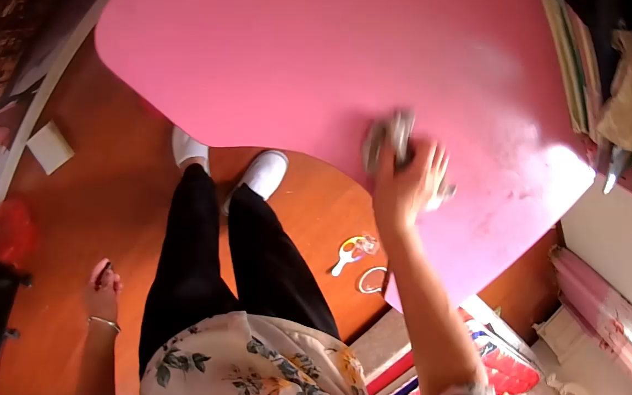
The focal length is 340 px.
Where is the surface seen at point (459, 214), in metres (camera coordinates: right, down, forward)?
(0.234, 0.024, 0.517)

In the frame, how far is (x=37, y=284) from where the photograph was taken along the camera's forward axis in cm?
93.6

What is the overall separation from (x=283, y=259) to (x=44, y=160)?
772 mm

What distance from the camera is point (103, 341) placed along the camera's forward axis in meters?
0.373

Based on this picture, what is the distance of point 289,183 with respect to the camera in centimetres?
114.5

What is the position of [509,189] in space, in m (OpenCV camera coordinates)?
(0.336, -0.020, 0.520)

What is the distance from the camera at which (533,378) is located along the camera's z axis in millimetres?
2007

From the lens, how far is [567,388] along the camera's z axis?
6.455 ft

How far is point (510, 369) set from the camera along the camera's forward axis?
5.273 feet

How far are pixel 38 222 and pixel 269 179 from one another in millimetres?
830

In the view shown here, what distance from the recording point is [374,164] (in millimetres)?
419

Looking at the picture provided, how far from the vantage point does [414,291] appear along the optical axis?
1.252 feet

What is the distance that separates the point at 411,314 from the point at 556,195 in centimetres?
45.5

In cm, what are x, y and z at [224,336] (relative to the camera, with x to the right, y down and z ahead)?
(-11.4, 17.2, 38.5)

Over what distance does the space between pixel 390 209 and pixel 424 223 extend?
5.36 inches

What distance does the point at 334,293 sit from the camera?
1459mm
